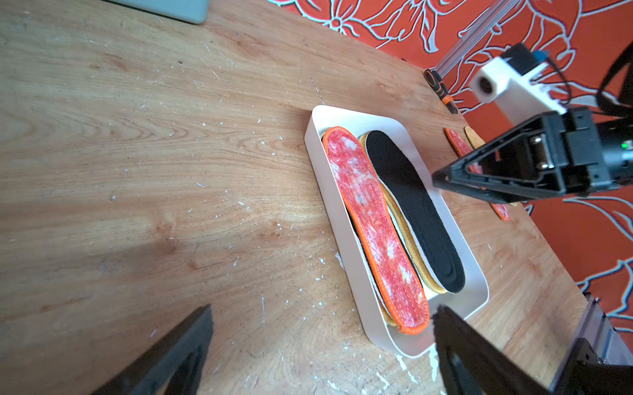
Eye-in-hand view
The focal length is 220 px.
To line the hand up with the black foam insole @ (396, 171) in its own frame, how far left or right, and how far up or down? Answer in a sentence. It's 4.5 in right and 1.4 in down in the gripper's frame.
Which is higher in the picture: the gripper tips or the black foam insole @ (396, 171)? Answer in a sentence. In the picture, the black foam insole @ (396, 171) appears higher than the gripper tips.
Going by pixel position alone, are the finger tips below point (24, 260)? Yes.
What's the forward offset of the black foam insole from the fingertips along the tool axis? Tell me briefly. About 9.5 in along the axis.
